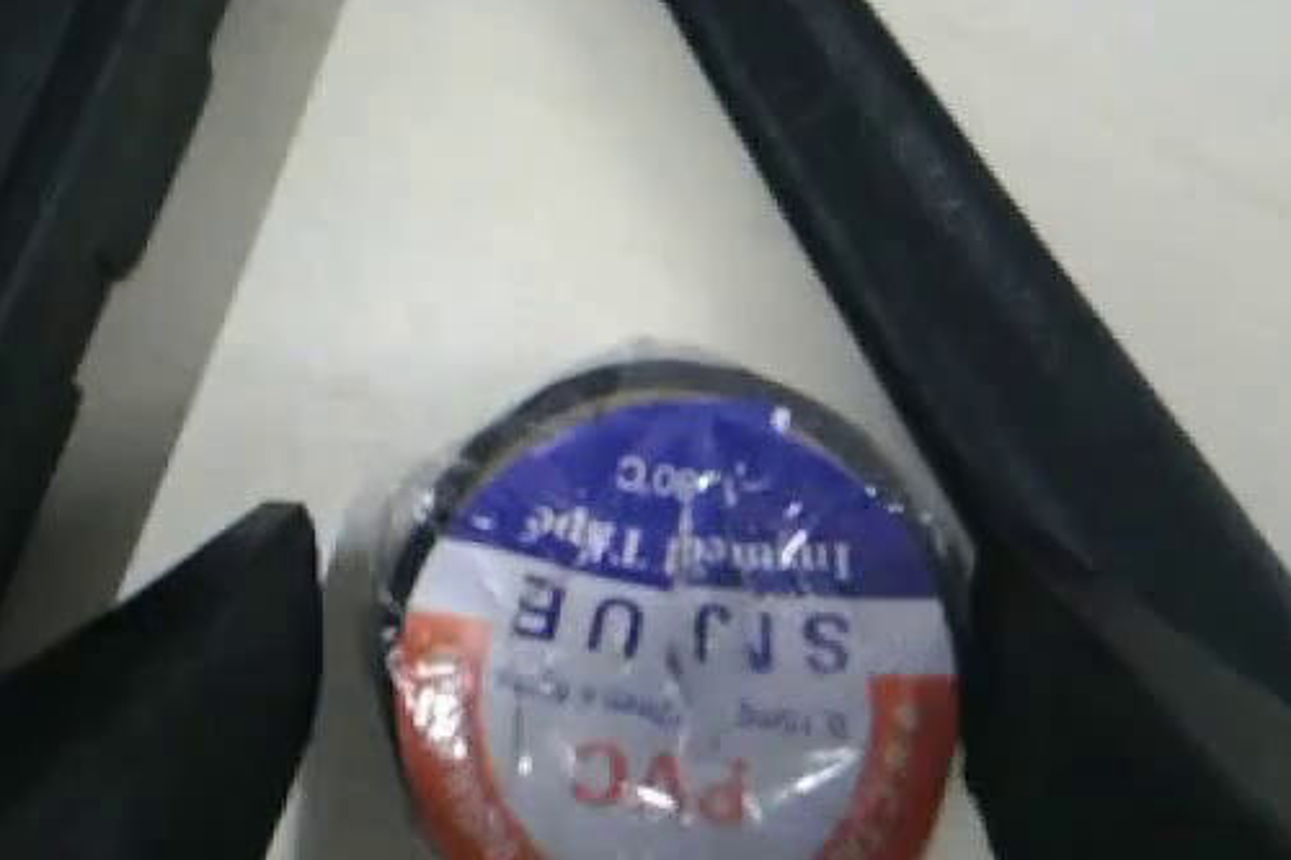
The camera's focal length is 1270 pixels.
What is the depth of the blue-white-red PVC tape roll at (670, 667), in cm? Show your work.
True span: about 4.9 cm
Edges: (375, 659), (959, 659)
Apparent span = 959 - 375 = 584 px
Distance from the camera = focal length * true span / apparent span = 1270 * 4.9 / 584 = 10.7 cm
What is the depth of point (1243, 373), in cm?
13.1
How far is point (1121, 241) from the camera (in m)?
0.136
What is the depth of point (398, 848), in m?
0.125
